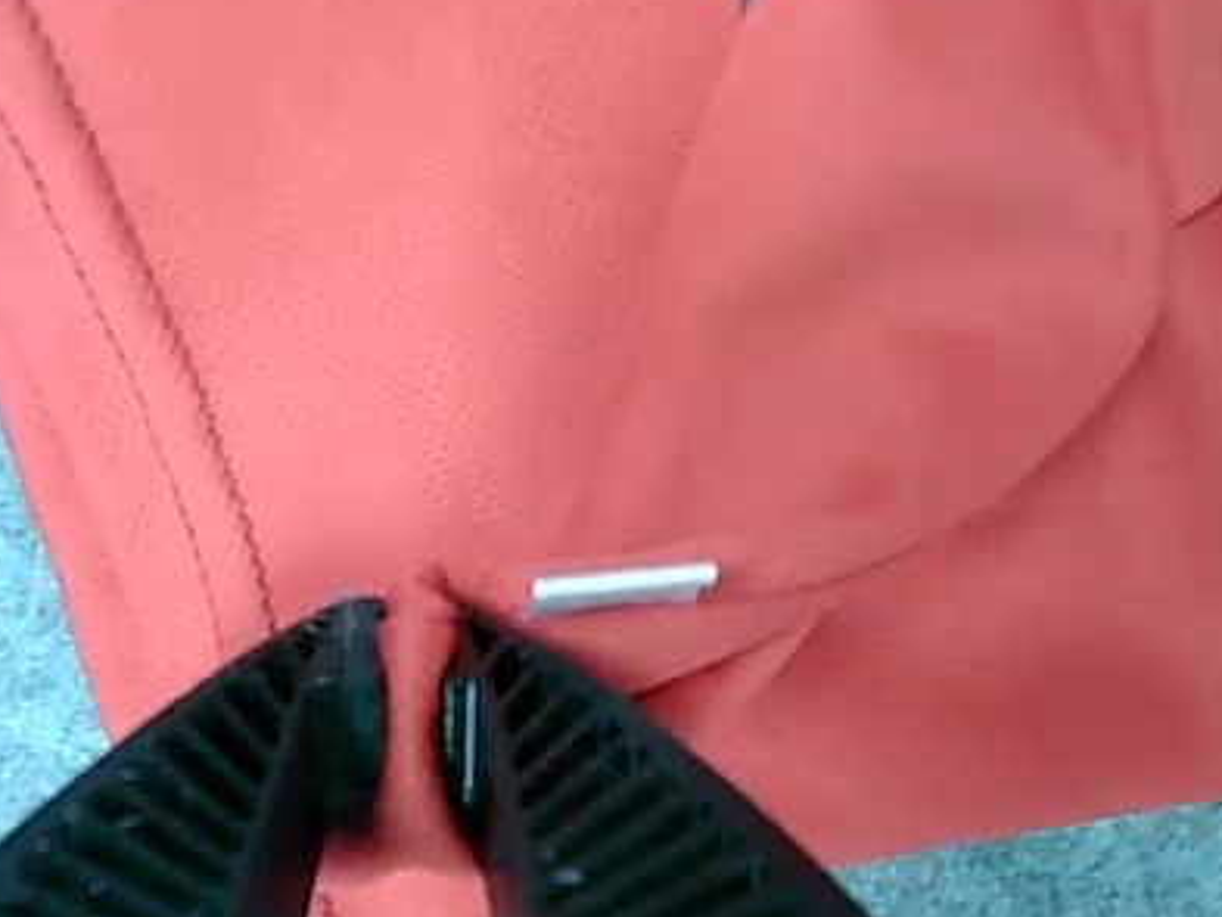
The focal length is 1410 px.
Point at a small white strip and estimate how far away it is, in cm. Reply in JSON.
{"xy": [666, 582], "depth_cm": 13.8}
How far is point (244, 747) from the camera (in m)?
0.111
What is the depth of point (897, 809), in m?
0.153
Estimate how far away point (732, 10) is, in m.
0.134
